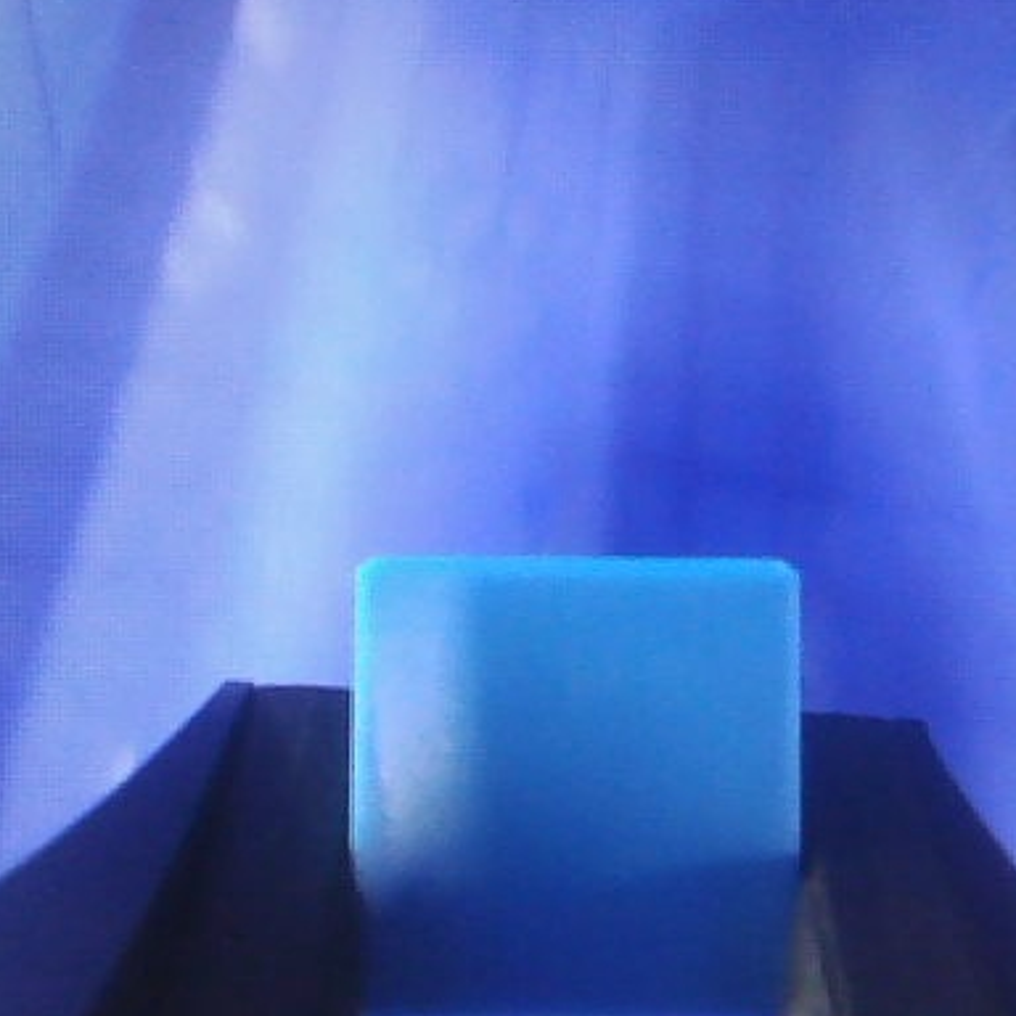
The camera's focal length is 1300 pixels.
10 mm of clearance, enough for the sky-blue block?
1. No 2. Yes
1
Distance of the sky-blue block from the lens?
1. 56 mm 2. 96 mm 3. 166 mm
2
